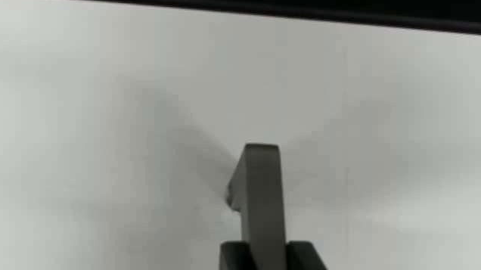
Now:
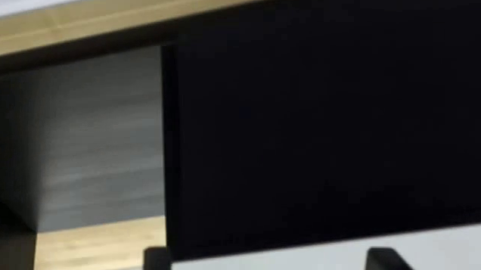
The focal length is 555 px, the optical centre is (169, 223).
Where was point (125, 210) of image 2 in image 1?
out of view
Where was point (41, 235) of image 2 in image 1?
out of view
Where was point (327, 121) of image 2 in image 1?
out of view
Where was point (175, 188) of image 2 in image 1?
out of view
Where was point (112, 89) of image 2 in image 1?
out of view
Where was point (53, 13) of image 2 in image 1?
out of view
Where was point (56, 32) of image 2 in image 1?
out of view
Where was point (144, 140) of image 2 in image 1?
out of view
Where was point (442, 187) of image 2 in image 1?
out of view
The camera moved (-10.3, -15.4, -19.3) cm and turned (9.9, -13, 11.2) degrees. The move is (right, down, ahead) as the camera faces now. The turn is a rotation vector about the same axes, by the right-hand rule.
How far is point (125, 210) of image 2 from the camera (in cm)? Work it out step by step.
Same point in image 1: out of view, so can't triangulate
Depth by eye: about 92.4 cm
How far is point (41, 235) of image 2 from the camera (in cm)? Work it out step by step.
Same point in image 1: out of view, so can't triangulate
Depth by eye: about 99.1 cm
